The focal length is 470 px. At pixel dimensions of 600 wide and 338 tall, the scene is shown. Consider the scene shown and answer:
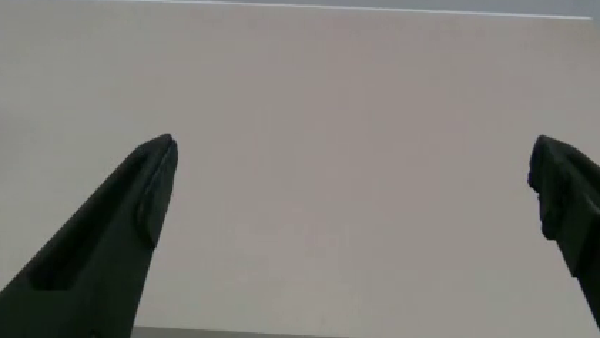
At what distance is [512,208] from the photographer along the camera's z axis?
388 mm

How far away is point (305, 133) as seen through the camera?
1.515ft

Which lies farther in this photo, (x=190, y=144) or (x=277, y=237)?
(x=190, y=144)

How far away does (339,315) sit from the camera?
1.043 ft

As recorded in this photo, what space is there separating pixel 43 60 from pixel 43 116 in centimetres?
12.3

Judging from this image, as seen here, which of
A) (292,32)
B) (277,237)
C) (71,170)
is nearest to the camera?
(277,237)

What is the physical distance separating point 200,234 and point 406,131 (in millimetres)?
226

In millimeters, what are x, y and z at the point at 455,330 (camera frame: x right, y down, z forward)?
(104, 108, 309)

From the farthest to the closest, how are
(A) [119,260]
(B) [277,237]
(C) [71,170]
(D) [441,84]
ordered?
(D) [441,84] → (C) [71,170] → (B) [277,237] → (A) [119,260]

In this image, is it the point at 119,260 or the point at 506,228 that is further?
the point at 506,228

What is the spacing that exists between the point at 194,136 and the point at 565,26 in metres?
0.557

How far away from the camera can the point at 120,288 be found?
8.8 centimetres

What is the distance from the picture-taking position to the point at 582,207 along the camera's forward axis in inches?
3.67

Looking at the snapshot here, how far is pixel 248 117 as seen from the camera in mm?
481

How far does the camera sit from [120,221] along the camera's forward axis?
0.296 ft

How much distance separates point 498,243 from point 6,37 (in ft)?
2.092

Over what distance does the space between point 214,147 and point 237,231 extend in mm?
106

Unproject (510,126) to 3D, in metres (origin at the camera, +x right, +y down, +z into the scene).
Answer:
(0.220, -0.044, 0.475)

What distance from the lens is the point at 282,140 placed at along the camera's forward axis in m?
0.454

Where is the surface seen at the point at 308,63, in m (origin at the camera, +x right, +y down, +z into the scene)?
(0.011, -0.126, 0.559)

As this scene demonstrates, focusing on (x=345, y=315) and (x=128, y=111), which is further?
(x=128, y=111)

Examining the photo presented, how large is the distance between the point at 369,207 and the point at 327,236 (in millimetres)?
48

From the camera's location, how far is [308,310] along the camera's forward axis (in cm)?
32.2
